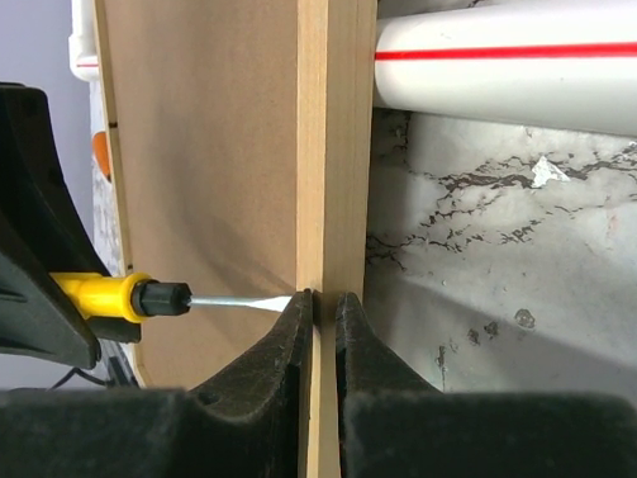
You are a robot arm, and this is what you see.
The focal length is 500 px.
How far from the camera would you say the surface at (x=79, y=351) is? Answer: About 194mm.
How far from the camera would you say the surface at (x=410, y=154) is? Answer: About 159mm.
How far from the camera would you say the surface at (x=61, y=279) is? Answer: About 203mm.
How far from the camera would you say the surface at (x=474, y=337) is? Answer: About 141mm.
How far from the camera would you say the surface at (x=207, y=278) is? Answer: About 270mm.
